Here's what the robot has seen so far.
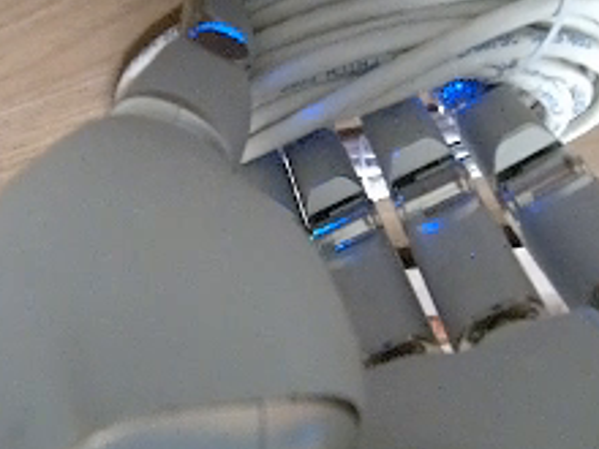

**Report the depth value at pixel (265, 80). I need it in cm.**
13.2 cm

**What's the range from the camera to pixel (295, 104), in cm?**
13.7 cm

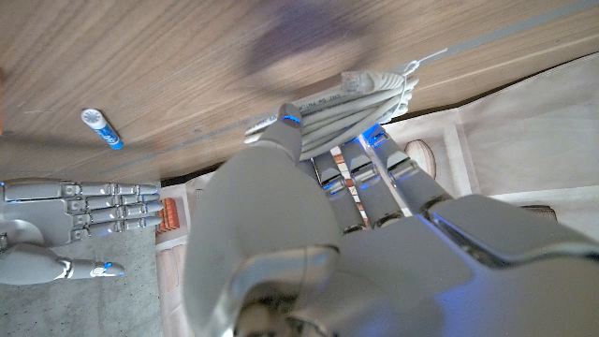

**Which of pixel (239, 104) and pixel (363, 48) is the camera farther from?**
Pixel (239, 104)

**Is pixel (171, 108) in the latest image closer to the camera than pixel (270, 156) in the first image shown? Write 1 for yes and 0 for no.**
0

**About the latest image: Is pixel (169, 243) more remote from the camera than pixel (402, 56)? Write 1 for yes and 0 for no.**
1

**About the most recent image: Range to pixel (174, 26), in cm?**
15.8 cm

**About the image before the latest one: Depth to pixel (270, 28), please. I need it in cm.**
13.1 cm

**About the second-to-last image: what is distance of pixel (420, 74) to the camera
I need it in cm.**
13.5 cm

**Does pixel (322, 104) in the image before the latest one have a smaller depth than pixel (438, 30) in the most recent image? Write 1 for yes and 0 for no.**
1

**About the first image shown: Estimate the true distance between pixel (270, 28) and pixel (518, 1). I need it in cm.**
5.3 cm

